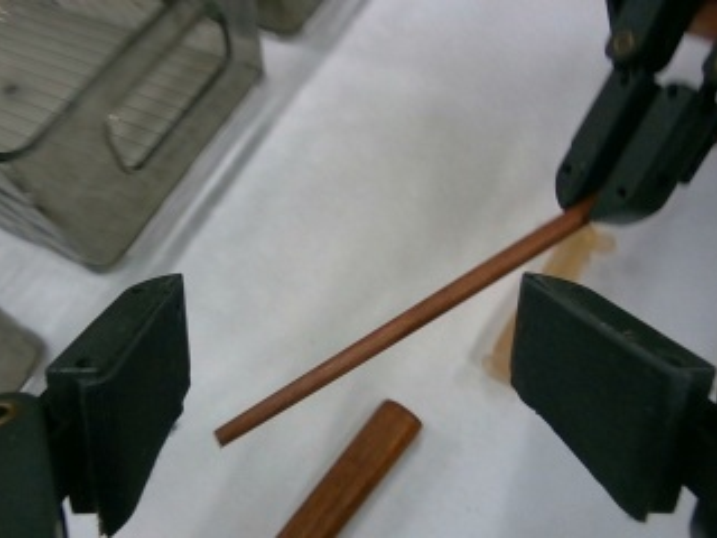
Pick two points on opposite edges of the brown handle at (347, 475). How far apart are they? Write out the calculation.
Real size ≈ 1.4 cm
Endpoints: (335, 466), (368, 492)
Size in pixels = sqrt((368 - 335)^2 + (492 - 466)^2) = 42 px
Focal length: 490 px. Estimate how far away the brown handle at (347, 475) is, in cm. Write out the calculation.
Distance = focal length * real size / size in pixels = 490 * 1.4 / 42 = 16.3 cm
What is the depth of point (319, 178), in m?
0.238
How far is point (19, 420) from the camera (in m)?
0.062
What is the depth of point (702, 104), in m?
0.123
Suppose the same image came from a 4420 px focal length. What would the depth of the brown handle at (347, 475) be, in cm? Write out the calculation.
Distance = focal length * real size / size in pixels = 4420 * 1.4 / 42 = 147.3 cm
